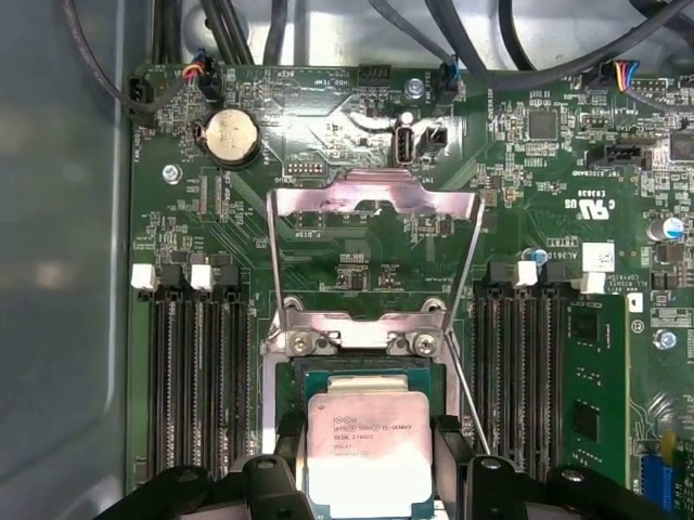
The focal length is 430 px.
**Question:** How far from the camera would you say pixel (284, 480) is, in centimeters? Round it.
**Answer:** about 10 cm

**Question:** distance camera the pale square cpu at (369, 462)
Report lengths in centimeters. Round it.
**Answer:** about 15 cm

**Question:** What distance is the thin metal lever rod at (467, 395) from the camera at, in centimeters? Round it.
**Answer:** about 17 cm

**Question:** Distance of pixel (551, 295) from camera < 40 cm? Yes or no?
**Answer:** yes

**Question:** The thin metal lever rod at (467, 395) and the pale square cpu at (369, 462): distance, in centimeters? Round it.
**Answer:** about 5 cm

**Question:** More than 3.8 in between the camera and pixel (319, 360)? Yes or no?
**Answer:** yes

